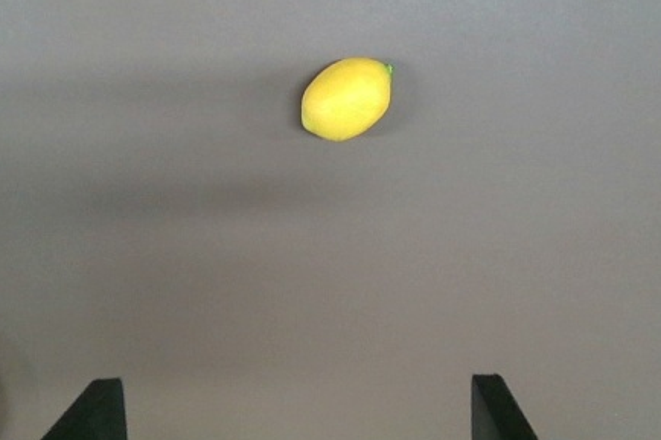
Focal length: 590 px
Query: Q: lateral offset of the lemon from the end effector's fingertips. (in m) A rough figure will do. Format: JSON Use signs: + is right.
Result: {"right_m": 0.02}
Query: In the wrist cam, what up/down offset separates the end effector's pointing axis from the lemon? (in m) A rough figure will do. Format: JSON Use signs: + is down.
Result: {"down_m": -0.08}
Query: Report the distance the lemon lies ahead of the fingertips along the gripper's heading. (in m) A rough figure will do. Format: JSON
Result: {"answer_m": 0.34}
